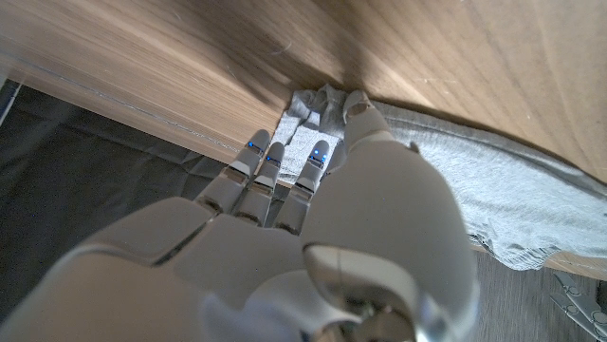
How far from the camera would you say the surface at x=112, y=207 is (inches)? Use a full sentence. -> Seen from the camera, the surface at x=112, y=207 lies at a depth of 22.0 in.
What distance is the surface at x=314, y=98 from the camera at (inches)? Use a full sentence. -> The distance from the camera to the surface at x=314, y=98 is 5.2 in.
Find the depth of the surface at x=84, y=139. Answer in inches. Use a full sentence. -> The distance between the camera and the surface at x=84, y=139 comes out to 21.6 in.
